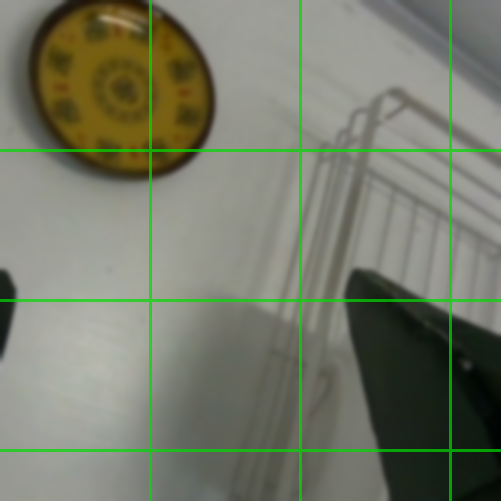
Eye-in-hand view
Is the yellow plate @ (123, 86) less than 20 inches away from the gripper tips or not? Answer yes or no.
Yes

